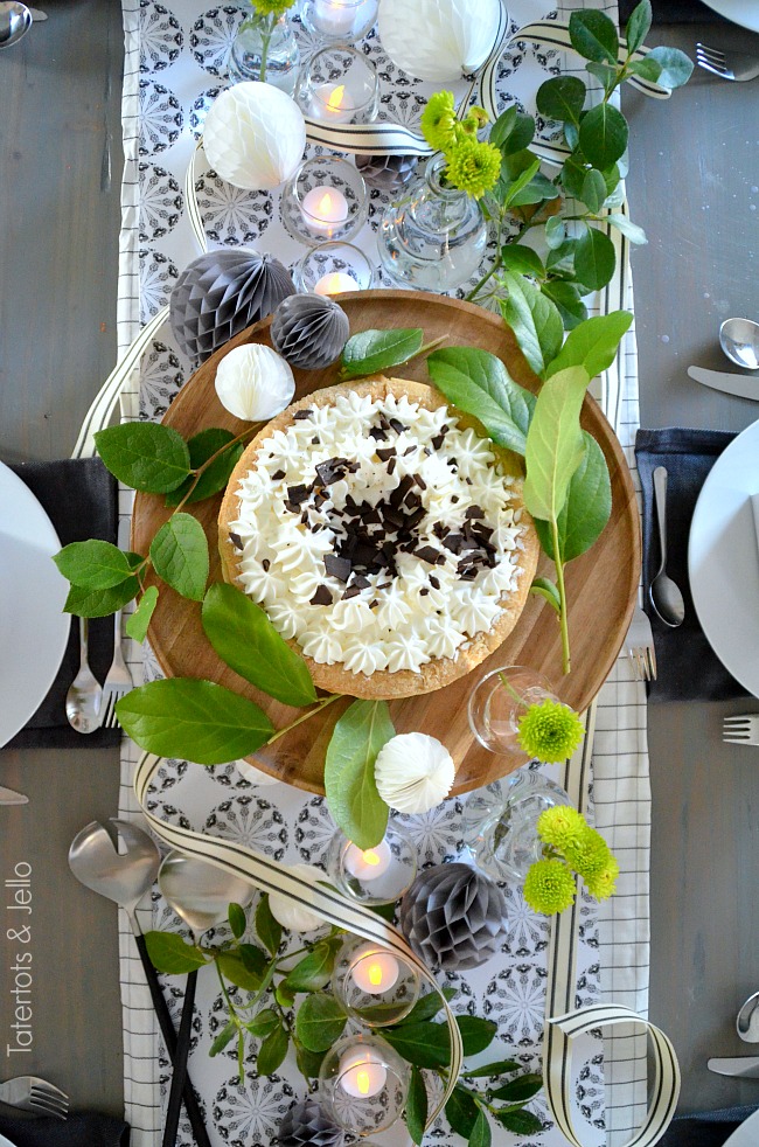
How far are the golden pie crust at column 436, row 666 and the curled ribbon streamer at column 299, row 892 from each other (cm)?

22.6

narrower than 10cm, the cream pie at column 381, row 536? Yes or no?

no

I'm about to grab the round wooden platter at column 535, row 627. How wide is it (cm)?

39.6

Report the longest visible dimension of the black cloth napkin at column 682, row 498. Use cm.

22.8

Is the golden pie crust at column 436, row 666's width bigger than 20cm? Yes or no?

yes

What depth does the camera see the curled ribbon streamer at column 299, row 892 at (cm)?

100.7

